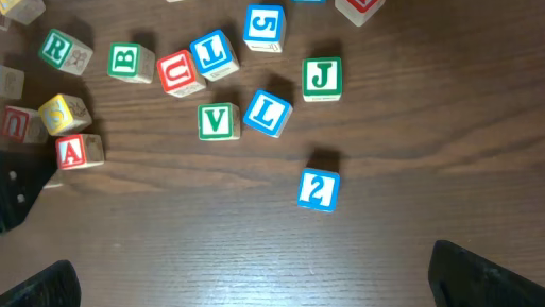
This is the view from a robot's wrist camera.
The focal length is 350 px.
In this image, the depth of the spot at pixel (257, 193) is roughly 31.4cm.
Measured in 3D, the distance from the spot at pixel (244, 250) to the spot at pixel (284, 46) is 18.8cm.
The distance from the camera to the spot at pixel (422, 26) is 29.5cm.
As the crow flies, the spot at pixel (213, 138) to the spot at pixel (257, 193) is 6.6cm.
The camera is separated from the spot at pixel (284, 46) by 31.0cm.
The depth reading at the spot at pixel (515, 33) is 28.7cm.
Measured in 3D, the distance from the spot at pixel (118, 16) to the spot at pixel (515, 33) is 35.0cm.
